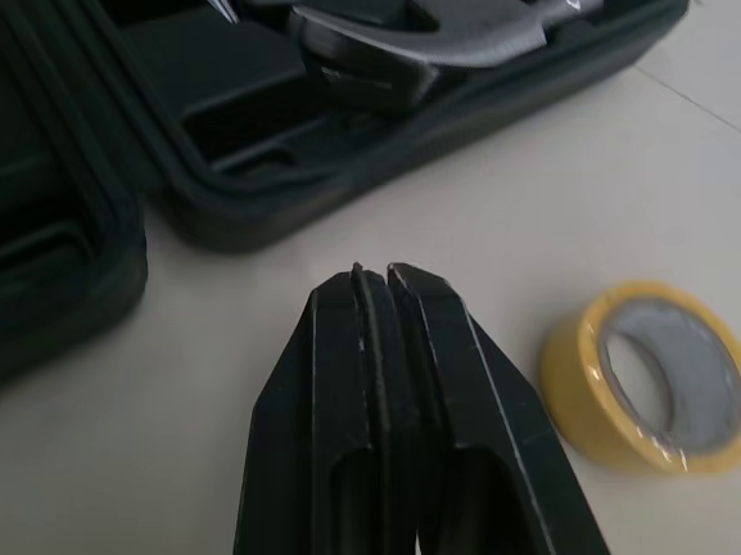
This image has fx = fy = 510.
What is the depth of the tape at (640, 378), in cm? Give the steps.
Real size ≈ 4.8 cm
Edges: (640, 283), (640, 472)
Size in the image = 472 − 283 = 189 px
Depth = focal length × real size / size in the image = 510 × 4.8 / 189 = 13.0 cm
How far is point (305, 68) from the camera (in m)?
0.142
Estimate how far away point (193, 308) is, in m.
0.122
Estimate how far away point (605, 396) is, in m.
0.116
